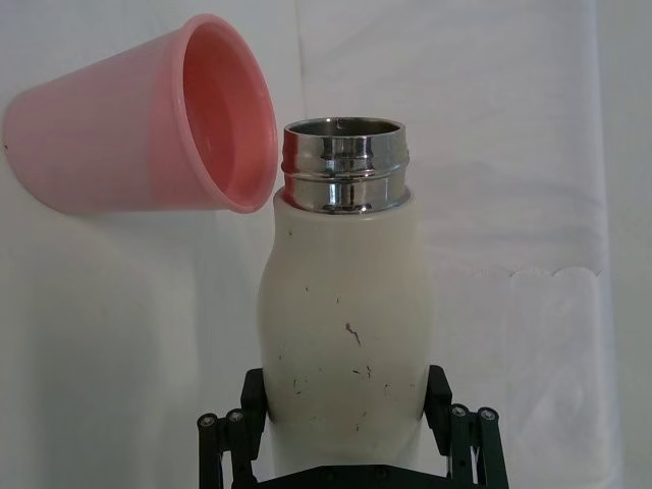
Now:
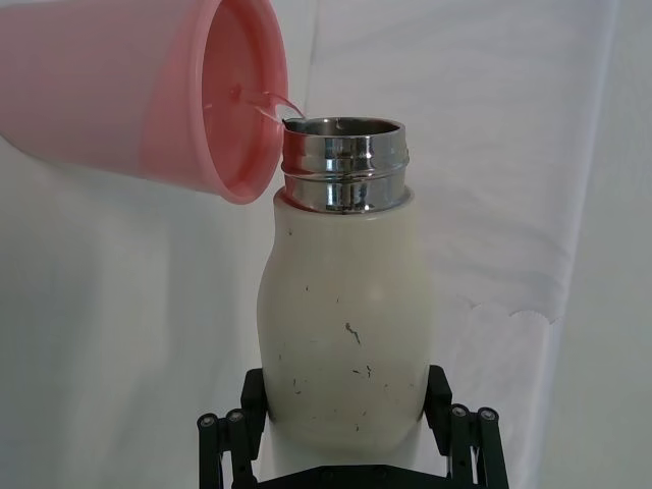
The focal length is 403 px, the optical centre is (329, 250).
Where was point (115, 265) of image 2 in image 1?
[156, 295]
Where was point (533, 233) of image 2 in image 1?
[556, 188]
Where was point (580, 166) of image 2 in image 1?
[591, 110]
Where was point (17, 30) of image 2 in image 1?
[34, 108]
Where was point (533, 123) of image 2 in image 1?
[532, 79]
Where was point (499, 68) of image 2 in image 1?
[486, 34]
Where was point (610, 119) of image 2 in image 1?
[614, 55]
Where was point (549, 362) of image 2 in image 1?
[603, 314]
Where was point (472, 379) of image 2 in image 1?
[525, 347]
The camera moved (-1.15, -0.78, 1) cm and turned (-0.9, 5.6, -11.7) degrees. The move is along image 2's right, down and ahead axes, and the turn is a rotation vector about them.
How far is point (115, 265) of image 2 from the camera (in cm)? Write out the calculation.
Same point in image 1: (156, 295)
Lens distortion: small
Corrected for the turn = (156, 295) rotated by (0.9, -5.6, 11.7) degrees = (102, 249)
Disparity in y = 249 - 265 = -16 px
Pixels from centre = 249 - 250 = -1 px
Depth = (focal length · move down - pixels from centre · move ahead) / disparity = (403 · (-0.78) - (-1) · 1) / (-16) = (-314.34 - (-1)) / (-16) = -313.34 / (-16) = 19.6 cm
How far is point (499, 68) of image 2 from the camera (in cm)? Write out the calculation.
Same point in image 1: (486, 34)
Lens distortion: small
Corrected for the turn = (486, 34) rotated by (0.9, -5.6, 11.7) degrees = (483, 66)
Disparity in x = 483 - 499 = -16 px
Pixels from centre = 483 - 329 = 154 px
Depth = (focal length · move right - pixels from centre · move ahead) / disparity = (403 · (-1.15) - 154 · 1) / (-16) = (-463.45 - 154) / (-16) = -617.45 / (-16) = 38.6 cm
